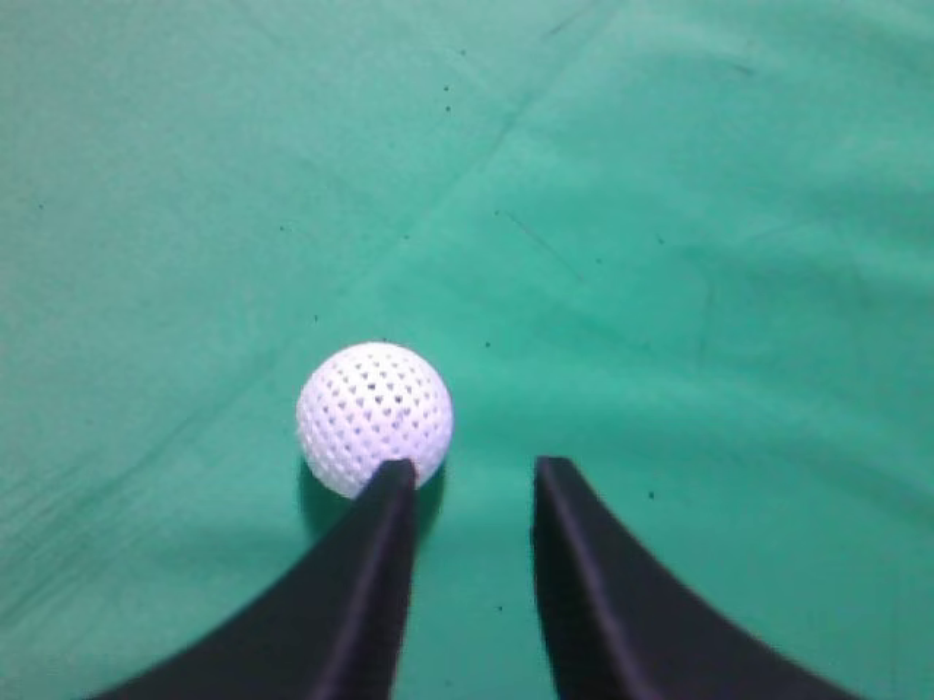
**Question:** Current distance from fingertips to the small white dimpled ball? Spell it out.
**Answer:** five centimetres

